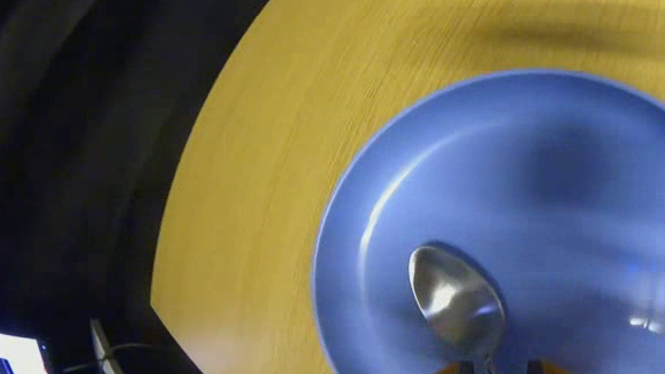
1. Where along the depth axis is the metal spoon near 459,305, counting from the camera?
A. 16 cm B. 10 cm
A
2. Where along the depth axis is pixel 331,5, counting from the camera?
A. 32 cm B. 54 cm C. 89 cm D. 19 cm
A
3. Where along the depth axis is the large blue plate near 583,184, counting from the camera?
A. 7 cm B. 3 cm C. 13 cm
C
4. Where along the depth axis is pixel 516,1, counting from the camera?
A. 32 cm B. 19 cm
B
5. Where along the depth axis is pixel 622,40, counting from the camera?
A. 14 cm B. 25 cm
A
